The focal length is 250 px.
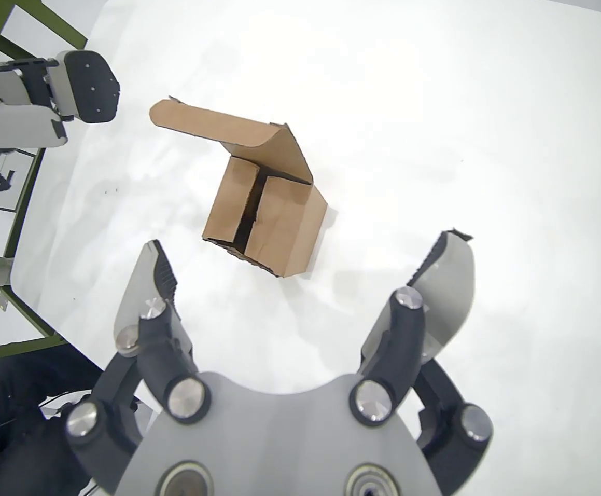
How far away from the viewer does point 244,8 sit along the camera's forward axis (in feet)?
0.998

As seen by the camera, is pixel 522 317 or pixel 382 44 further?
pixel 382 44

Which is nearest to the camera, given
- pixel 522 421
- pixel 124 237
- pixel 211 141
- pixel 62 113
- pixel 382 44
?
pixel 62 113

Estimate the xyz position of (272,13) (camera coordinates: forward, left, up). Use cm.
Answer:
(29.3, 3.7, 30.7)

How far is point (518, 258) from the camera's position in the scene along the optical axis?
226 mm

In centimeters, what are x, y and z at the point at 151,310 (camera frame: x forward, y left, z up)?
(8.3, 5.2, -2.1)

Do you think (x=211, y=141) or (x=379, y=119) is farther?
(x=211, y=141)

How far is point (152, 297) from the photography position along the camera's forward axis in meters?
0.087

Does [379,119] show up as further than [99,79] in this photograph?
Yes

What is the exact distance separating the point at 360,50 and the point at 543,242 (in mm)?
270

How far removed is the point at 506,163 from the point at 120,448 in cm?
32.1

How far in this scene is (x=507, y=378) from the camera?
22.6cm

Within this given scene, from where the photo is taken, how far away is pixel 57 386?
0.645 m

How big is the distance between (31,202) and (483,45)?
2.361 ft

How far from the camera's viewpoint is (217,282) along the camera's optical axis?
0.989 ft

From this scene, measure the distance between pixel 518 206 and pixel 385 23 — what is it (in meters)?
0.242

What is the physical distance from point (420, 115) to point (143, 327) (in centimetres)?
29.2

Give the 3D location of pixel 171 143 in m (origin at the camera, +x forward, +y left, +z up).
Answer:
(0.326, 0.182, 0.144)

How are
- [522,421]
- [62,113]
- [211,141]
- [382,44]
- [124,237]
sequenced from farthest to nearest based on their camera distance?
[124,237] → [211,141] → [382,44] → [522,421] → [62,113]

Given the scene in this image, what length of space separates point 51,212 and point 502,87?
25.91 inches

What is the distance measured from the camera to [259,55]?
296mm

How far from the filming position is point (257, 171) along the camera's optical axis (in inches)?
7.88

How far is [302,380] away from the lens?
0.273 meters
